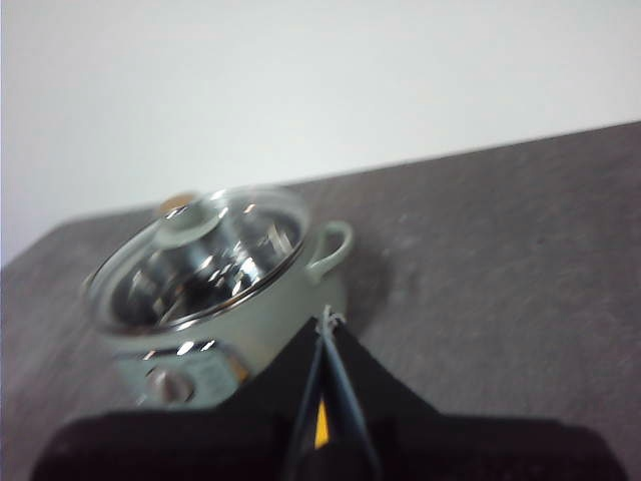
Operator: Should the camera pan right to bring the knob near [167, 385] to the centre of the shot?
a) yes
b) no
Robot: b) no
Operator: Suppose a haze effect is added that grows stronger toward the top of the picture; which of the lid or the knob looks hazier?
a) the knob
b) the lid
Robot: b) the lid
